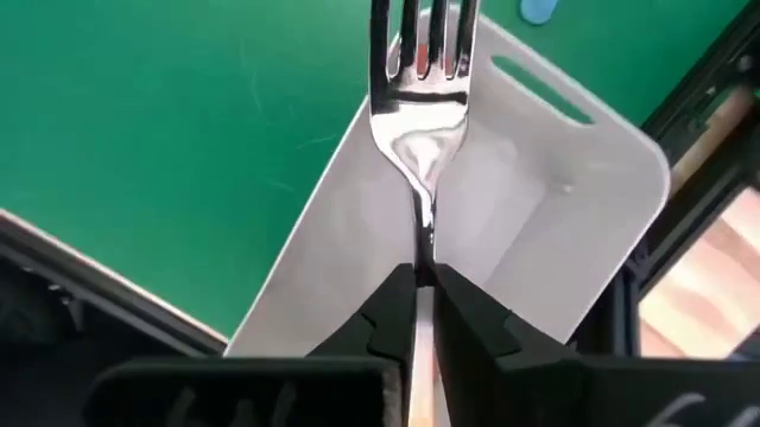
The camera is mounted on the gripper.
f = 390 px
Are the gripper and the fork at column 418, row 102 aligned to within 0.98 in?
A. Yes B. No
B.
